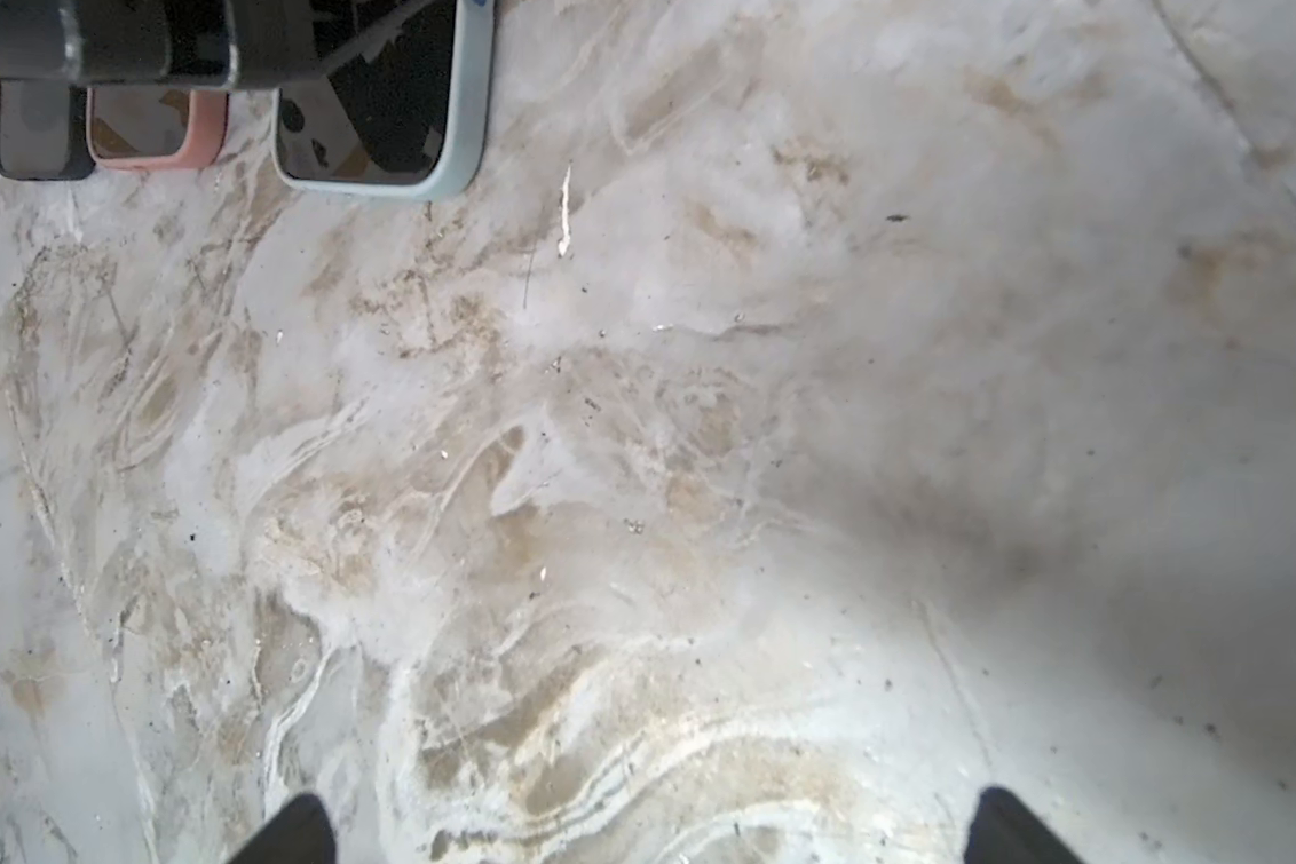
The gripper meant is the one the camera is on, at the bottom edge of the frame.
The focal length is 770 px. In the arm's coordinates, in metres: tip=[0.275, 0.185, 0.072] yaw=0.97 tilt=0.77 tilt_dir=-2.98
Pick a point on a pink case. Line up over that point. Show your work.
Pink case: at (136, 163)
Spot straight below the gripper: (817, 702)
Offset right in the image ≈ -0.230 m
Offset up in the image ≈ 0.134 m
Image right, in the arm's axes = (cos(yaw), sin(yaw)) = (cos(0.97), sin(0.97)) = (0.565, 0.825)
Image up, in the arm's axes = (-sin(yaw), cos(yaw)) = (-0.825, 0.565)
Move = offset right * image right + offset up * image up = -0.230 * (0.565, 0.825) + 0.134 * (-0.825, 0.565) = (-0.240, -0.114) m
Target = tip + move = (0.275, 0.185) + (-0.240, -0.114) = (0.035, 0.071) m
Distance to move = sqrt((-0.240)^2 + (-0.114)^2) = 0.266 m
Lined up to begin with (within 0.02 m)? 0.266 >= 0.02, so no
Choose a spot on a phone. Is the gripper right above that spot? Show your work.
Phone: at (45, 158)
Spot straight below the gripper: (817, 702)
Offset right in the image ≈ -0.301 m
Offset up in the image ≈ 0.149 m
Image right, in the arm's axes = (cos(yaw), sin(yaw)) = (cos(0.97), sin(0.97)) = (0.565, 0.825)
Image up, in the arm's axes = (-sin(yaw), cos(yaw)) = (-0.825, 0.565)
Move = offset right * image right + offset up * image up = -0.301 * (0.565, 0.825) + 0.149 * (-0.825, 0.565) = (-0.293, -0.164) m
Target = tip + move = (0.275, 0.185) + (-0.293, -0.164) = (-0.018, 0.021) m
Distance to move = sqrt((-0.293)^2 + (-0.164)^2) = 0.336 m
Lined up (within 0.02 m)? 0.336 >= 0.02, so no
